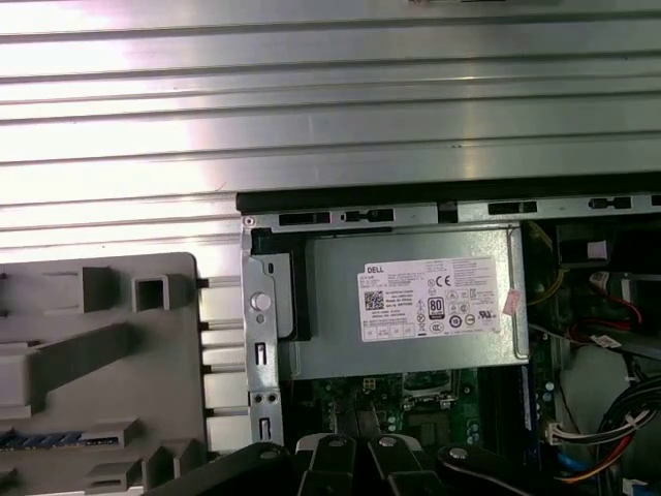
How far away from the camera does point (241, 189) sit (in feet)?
1.255

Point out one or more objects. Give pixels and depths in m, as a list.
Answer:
- power supply box (414, 300): 0.225 m

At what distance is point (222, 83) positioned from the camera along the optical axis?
0.386 m

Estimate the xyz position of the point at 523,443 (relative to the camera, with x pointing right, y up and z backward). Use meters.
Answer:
(0.167, -0.166, -0.351)

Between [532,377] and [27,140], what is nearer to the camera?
[532,377]

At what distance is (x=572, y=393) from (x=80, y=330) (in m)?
0.458

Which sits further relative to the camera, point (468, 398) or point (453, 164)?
point (453, 164)

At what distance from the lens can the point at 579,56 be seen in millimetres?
397

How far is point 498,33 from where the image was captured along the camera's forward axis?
0.396 meters

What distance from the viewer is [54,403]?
36.4 centimetres

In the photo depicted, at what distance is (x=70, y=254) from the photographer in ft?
1.233

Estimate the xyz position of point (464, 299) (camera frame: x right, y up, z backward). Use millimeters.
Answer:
(74, -26, -226)

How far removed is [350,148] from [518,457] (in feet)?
1.041

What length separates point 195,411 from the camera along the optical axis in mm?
368

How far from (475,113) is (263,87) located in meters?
0.205

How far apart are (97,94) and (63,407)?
0.952 ft

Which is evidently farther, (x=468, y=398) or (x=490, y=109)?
(x=490, y=109)

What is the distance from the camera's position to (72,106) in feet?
1.250
